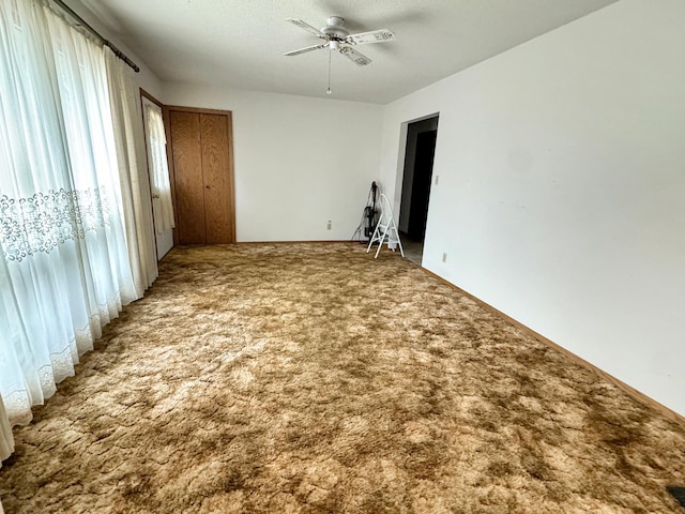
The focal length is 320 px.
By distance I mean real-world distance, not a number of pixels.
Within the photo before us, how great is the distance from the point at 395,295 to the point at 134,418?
2600 millimetres

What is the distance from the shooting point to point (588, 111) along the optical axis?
235 centimetres

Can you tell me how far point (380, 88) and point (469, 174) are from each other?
1968 mm

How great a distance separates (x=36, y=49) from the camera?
1.79 metres

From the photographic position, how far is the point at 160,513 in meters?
1.25

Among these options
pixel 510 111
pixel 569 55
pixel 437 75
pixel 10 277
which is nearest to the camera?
pixel 10 277

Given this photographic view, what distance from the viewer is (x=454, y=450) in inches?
62.9

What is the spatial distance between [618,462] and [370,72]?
408cm

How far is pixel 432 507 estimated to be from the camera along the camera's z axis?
1315mm

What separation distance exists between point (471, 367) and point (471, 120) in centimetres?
264

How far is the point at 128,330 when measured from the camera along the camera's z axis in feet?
8.52

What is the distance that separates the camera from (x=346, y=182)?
5848 millimetres

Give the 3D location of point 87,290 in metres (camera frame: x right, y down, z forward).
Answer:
(-1.83, 0.24, 2.28)

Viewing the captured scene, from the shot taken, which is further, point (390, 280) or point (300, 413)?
point (390, 280)

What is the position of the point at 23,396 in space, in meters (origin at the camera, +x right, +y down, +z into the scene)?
(-1.61, 0.70, 1.61)

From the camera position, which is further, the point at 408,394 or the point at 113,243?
the point at 113,243

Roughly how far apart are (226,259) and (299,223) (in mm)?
1603

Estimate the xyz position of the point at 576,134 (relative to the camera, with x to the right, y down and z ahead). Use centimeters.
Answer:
(179, -94, 244)

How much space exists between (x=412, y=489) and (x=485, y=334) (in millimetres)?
1743

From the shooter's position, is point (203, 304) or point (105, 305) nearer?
point (105, 305)

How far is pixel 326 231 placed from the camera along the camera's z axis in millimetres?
5992

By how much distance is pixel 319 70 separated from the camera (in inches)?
151

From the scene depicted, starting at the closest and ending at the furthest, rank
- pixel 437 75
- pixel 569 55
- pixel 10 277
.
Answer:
pixel 10 277, pixel 569 55, pixel 437 75
